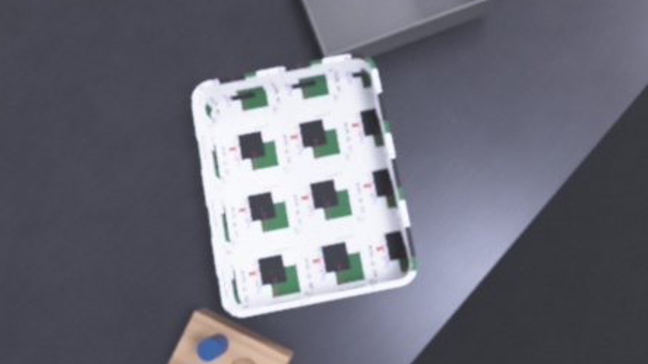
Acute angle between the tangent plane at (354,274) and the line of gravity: 90 degrees
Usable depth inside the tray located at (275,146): 4 centimetres
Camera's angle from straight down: 10 degrees
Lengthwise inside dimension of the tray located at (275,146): 17 centimetres
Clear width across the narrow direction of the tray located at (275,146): 13 centimetres
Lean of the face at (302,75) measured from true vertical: 1 degree
